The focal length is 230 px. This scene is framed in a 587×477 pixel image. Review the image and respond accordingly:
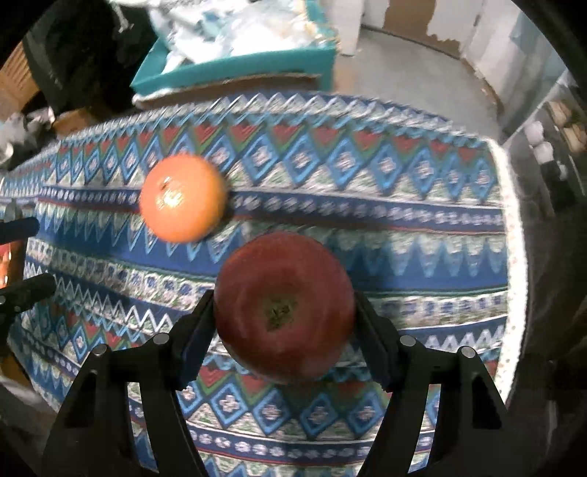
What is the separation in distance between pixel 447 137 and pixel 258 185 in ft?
0.615

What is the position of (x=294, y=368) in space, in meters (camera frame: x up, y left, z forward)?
(-0.054, -0.004, 0.082)

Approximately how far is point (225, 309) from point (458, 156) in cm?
23.0

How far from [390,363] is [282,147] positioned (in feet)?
0.567

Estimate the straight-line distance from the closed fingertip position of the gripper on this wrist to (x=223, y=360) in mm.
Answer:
80

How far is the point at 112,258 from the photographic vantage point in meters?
0.177

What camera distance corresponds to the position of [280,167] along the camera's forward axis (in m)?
0.182

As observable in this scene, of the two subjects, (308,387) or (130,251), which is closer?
(308,387)

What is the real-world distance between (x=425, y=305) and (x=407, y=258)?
0.041m

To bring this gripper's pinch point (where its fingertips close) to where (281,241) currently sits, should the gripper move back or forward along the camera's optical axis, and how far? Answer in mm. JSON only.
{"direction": "back", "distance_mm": 33}

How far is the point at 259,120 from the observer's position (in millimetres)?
180

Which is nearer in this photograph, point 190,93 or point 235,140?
point 235,140

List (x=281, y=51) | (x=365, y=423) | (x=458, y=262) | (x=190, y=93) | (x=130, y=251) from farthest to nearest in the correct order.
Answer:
(x=190, y=93) > (x=281, y=51) > (x=130, y=251) > (x=458, y=262) > (x=365, y=423)

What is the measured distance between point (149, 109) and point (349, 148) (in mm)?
389

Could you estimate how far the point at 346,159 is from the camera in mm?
177

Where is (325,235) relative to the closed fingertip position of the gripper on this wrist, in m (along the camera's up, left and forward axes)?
(0.038, -0.030, 0.042)

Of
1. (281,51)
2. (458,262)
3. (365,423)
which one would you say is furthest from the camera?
(281,51)

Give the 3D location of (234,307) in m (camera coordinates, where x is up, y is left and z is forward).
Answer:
(-0.028, 0.020, 0.087)

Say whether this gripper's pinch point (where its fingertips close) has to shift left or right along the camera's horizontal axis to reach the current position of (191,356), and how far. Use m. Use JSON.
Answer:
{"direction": "left", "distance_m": 0.037}

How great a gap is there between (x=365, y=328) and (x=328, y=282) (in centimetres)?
2.8

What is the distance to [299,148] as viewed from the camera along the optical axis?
0.181 m

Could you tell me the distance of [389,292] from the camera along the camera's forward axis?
15.5cm

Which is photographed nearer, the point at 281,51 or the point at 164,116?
the point at 164,116

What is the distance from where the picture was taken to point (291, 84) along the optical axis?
0.314 m

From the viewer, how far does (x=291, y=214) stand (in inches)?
6.96

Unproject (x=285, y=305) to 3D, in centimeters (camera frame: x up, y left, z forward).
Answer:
(-2.6, -0.1, 8.4)

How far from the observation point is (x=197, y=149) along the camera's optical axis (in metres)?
0.183
